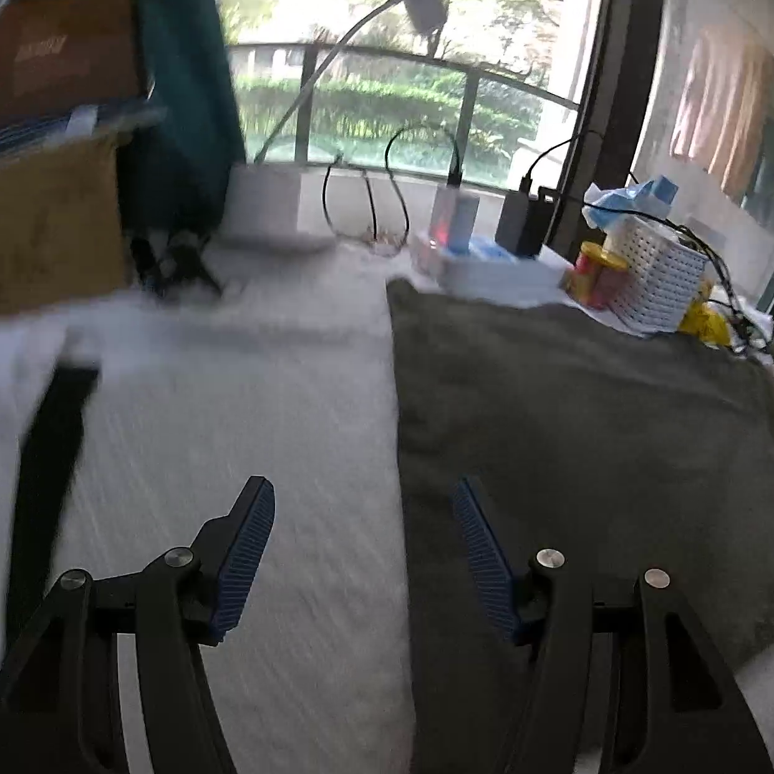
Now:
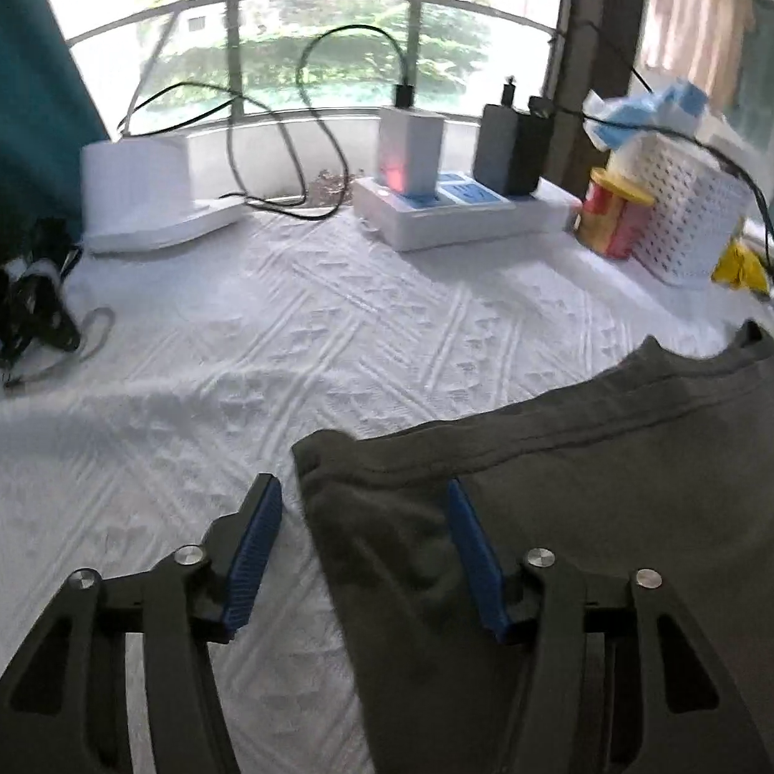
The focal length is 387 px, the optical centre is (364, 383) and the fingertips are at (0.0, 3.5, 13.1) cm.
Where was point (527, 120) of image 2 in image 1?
[535, 204]
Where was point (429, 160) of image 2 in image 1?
[466, 227]
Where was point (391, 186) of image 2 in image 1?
[438, 240]
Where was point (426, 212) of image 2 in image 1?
[460, 261]
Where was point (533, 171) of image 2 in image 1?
[538, 241]
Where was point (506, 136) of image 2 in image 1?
[520, 215]
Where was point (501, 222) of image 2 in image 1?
[511, 275]
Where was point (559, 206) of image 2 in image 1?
[556, 268]
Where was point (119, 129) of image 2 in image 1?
[256, 157]
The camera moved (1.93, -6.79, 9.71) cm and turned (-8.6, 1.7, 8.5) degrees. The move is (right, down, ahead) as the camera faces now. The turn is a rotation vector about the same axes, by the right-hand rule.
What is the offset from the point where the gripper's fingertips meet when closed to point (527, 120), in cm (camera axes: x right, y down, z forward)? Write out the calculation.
Same point in image 1: (535, 204)
Lens distortion: too large to triangulate
Depth ~ 19.4 cm
Right of the camera ~ 10.8 cm
Down from the camera ~ -17.4 cm
Offset = (right, down, depth) - fingertips = (10.8, -17.4, 19.4) - (0.0, 3.5, 13.1) = (10.8, -20.9, 6.3) cm
Between the fingers? no
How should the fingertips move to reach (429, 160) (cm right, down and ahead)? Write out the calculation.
Same point in image 1: (466, 227)
Lens distortion: too large to triangulate
Depth ~ 20.5 cm
Right of the camera ~ 4.0 cm
Down from the camera ~ -13.6 cm
Offset = (right, down, depth) - fingertips = (4.0, -13.6, 20.5) - (0.0, 3.5, 13.1) = (4.0, -17.1, 7.4) cm
Between the fingers? no
